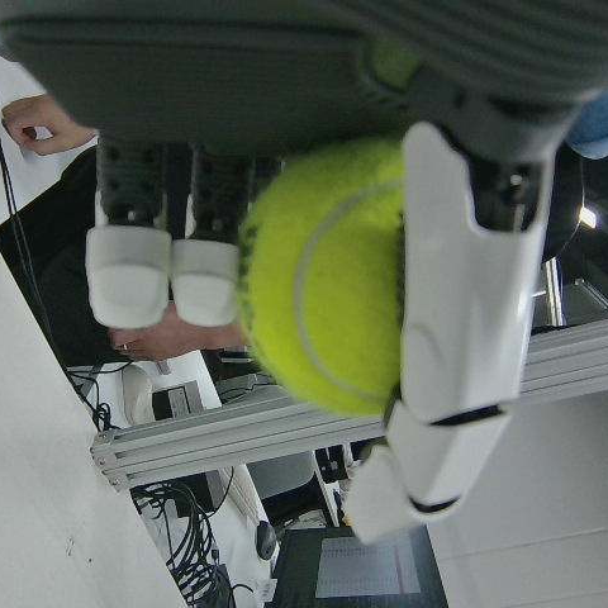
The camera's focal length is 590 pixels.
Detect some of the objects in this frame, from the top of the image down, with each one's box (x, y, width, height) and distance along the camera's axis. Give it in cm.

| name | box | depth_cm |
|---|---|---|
| black cable bundle | [130, 481, 102, 126] | 93.9 |
| black computer mouse | [256, 521, 20, 39] | 159.8 |
| computer monitor | [265, 527, 183, 81] | 121.7 |

